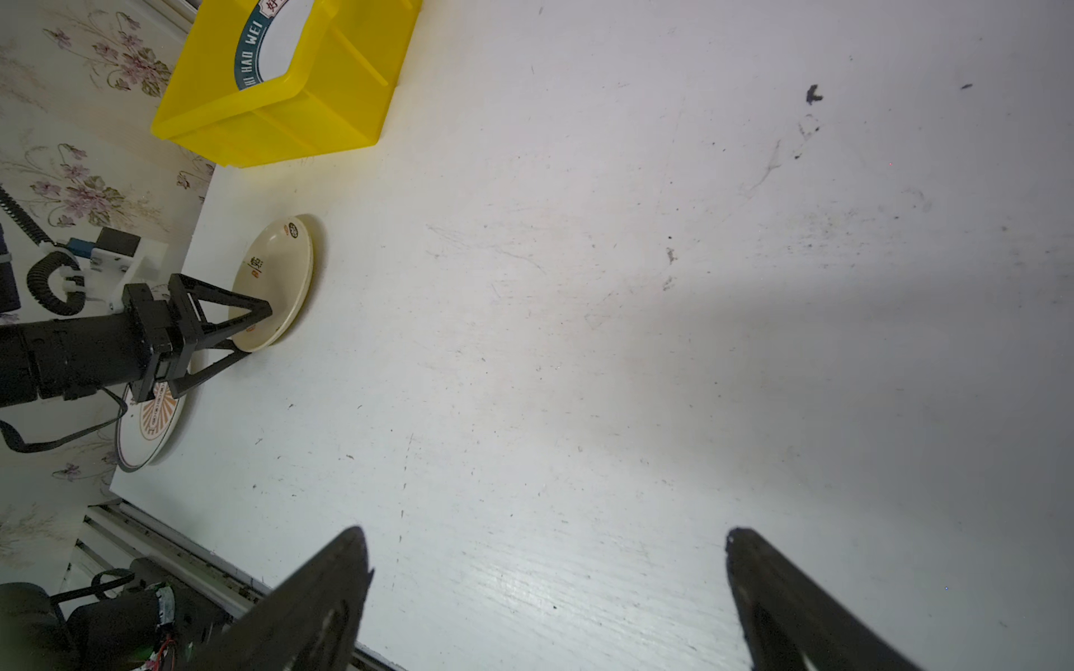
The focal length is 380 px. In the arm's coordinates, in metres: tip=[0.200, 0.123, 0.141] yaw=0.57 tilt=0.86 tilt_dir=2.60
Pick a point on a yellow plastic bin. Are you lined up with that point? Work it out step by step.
Yellow plastic bin: at (296, 66)
Where the gripper would land if lowered vertically: (653, 492)
Error right in the picture ≈ -0.262 m
Error up in the picture ≈ 0.331 m
Picture right, in the arm's axes = (cos(yaw), sin(yaw)) = (cos(0.57), sin(0.57)) = (0.842, 0.540)
Picture up, in the arm's axes = (-sin(yaw), cos(yaw)) = (-0.540, 0.842)
Move = error right * picture right + error up * picture up = -0.262 * (0.842, 0.540) + 0.331 * (-0.540, 0.842) = (-0.399, 0.137) m
New position = tip + move = (0.200, 0.123) + (-0.399, 0.137) = (-0.199, 0.260) m
Distance to move = sqrt((-0.399)^2 + 0.137^2) = 0.422 m
Lined up (within 0.02 m)? 0.422 >= 0.02, so no
